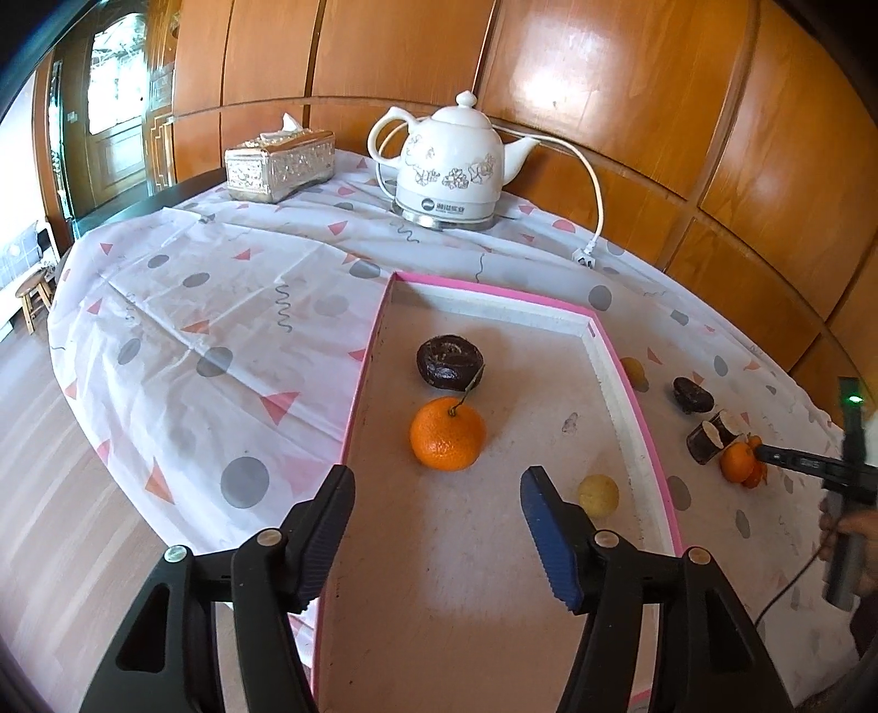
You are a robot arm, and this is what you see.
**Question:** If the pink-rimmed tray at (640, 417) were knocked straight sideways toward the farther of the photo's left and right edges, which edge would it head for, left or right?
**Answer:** Left

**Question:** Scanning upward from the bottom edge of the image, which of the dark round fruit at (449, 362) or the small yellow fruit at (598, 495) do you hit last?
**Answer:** The dark round fruit

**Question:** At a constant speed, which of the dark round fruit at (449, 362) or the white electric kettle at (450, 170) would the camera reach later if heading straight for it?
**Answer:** The white electric kettle

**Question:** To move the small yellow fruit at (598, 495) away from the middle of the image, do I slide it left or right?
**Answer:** Right

